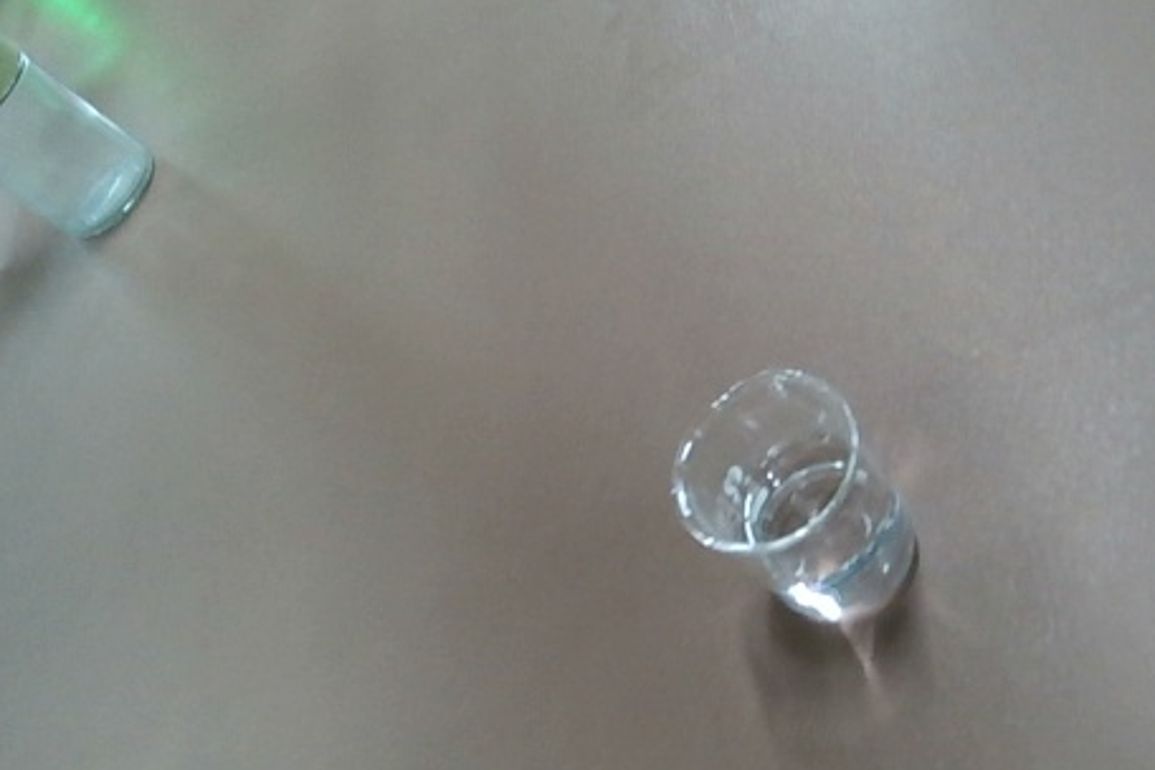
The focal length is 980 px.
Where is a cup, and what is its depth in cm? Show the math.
Position in the image: (783, 487)
Endpoints: (705, 418), (908, 573)
Size in pixels = √((908 − 705)² + (573 − 418)²) = 255 px
Physical size ≈ 6.9 cm
Depth = focal length × physical size / size in pixels = 980 × 6.9 / 255 = 26.5 cm
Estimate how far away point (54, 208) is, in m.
0.566
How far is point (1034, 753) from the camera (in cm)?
23.4
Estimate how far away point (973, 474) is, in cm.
27.3
